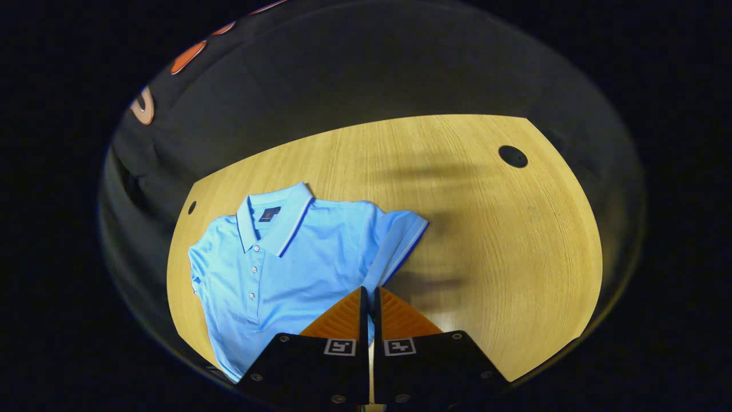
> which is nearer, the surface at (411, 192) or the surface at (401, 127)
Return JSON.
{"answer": "surface at (411, 192)"}
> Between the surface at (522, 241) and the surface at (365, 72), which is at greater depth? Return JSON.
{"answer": "surface at (365, 72)"}
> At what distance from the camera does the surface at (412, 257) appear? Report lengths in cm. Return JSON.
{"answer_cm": 18.6}
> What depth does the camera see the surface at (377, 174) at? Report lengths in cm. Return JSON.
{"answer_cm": 25.4}
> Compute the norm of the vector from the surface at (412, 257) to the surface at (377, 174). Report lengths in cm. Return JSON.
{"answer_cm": 13.7}
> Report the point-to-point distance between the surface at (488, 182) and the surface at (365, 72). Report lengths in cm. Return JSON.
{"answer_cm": 25.2}
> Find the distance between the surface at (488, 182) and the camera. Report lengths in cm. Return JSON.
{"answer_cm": 20.5}
